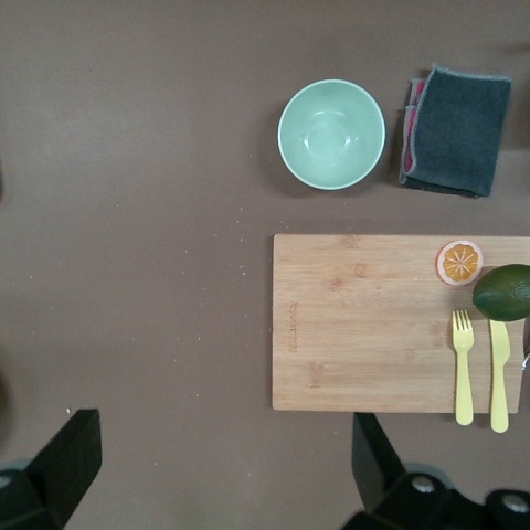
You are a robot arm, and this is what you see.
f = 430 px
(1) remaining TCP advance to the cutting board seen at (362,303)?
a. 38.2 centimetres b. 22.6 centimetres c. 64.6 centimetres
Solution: a
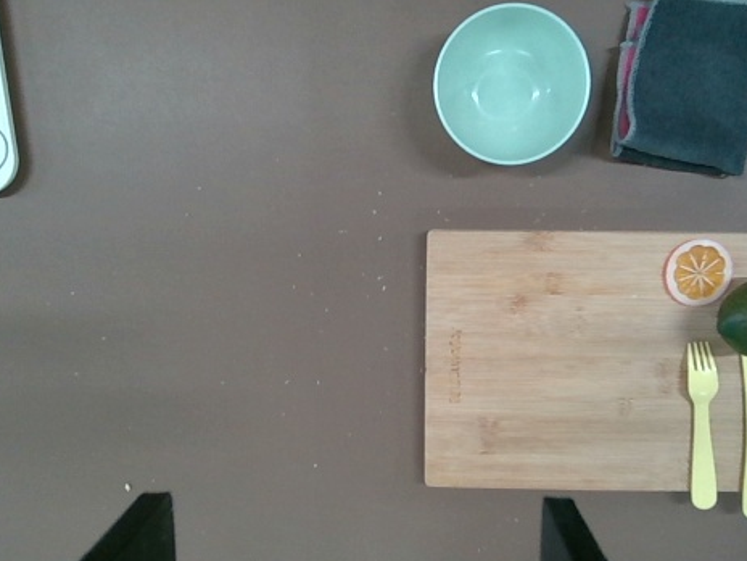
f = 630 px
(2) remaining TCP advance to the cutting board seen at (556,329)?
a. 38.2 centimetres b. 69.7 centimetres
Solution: a
